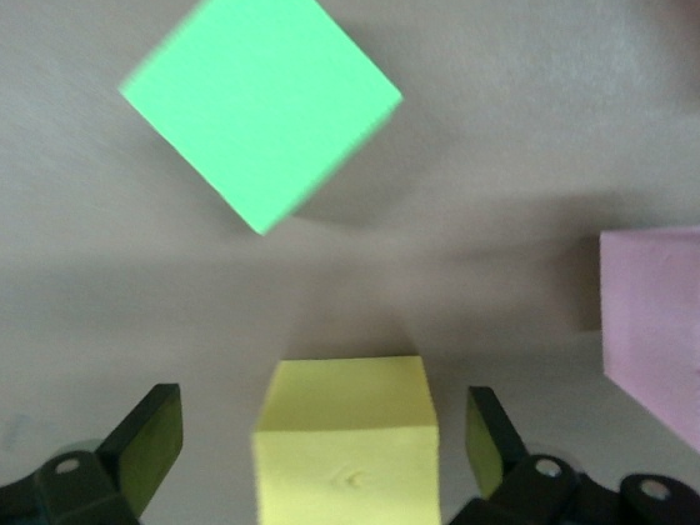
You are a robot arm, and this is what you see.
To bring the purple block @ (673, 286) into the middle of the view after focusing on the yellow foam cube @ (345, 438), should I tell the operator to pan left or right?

right

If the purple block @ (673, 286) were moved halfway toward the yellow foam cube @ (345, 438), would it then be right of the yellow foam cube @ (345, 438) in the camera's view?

yes

